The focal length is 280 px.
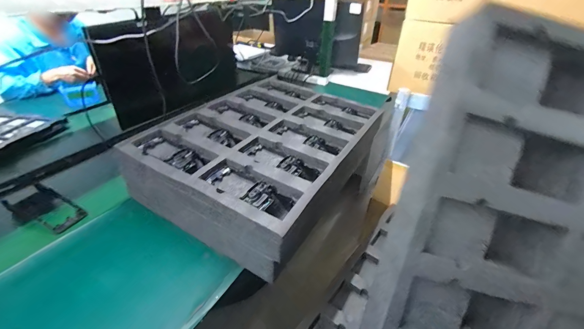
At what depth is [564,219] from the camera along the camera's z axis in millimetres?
403

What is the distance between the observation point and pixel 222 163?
590 mm

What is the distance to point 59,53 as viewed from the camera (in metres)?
1.33

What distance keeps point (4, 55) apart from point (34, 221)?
1.06 metres

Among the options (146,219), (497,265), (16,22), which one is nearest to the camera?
(497,265)

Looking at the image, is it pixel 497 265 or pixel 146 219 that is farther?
pixel 146 219

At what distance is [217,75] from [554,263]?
1526mm

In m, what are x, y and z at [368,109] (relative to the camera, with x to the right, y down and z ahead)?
(0.239, -0.171, 0.885)

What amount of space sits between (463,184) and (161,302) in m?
0.52

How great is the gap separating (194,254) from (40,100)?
123.0 centimetres

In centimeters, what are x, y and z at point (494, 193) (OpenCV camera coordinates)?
(28.4, 4.1, 39.6)

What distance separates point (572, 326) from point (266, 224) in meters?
0.47

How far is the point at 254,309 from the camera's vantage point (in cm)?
121.3

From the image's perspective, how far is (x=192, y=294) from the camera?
51.1 cm

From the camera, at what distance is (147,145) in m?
0.65

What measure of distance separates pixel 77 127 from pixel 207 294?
0.88 metres

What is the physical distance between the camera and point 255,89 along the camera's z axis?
0.94 m

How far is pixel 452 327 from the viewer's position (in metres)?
0.42

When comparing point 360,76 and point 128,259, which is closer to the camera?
point 128,259

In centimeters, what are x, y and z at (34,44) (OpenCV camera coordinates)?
(-113.3, -53.0, 124.7)

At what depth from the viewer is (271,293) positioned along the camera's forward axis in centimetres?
126.1

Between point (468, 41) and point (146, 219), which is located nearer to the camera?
point (468, 41)

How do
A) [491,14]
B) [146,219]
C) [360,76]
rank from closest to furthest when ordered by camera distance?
[491,14]
[146,219]
[360,76]
